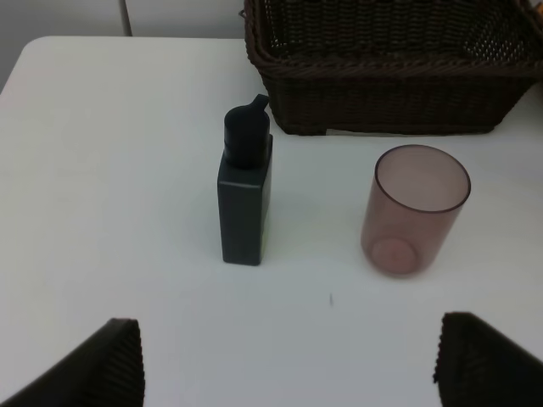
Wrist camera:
**Could you estimate how far the point at (282, 165) is from the camera, in inches? Answer in JSON.**
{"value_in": 20.5}

**Locate the cup with one point. Answer in JSON.**
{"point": [415, 211]}

**For the log: distance between the point at (73, 264) and the dark basket seen at (390, 80), in inches? Answer in JSON.**
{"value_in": 12.8}

**Where in the image can you see the pump bottle? Answer in JSON.**
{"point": [244, 199]}

**Find the depth of the point at (18, 365). (Unit: inches) Answer in JSON.**
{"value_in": 15.0}

